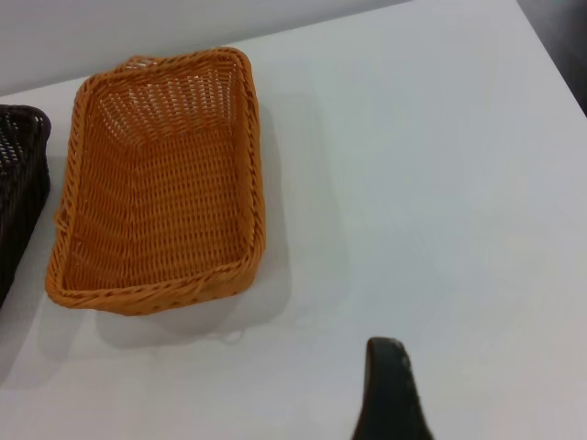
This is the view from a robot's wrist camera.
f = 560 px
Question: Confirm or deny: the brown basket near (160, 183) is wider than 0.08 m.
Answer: Yes

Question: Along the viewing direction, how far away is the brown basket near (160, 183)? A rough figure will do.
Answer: ~59 cm

